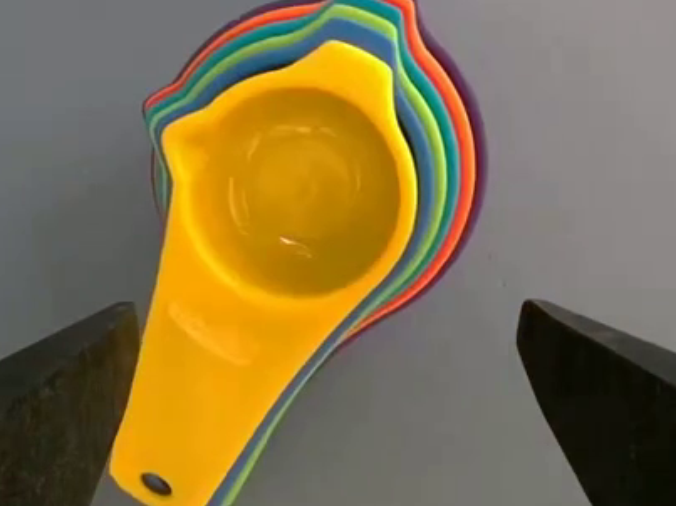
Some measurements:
(1) Please report the distance between the lens and the measuring cups near column 302, row 215. [centimeters] No need to be exact. Say it as you would aloud.
Solution: twelve centimetres
(2) Depth order question: does pixel column 559, row 248 come after pixel column 301, row 109 going away from the camera? (yes/no)
Solution: yes
(3) distance camera pixel column 576, row 391
[centimeters] No need to be exact. Say it as you would aloud.
Solution: nine centimetres
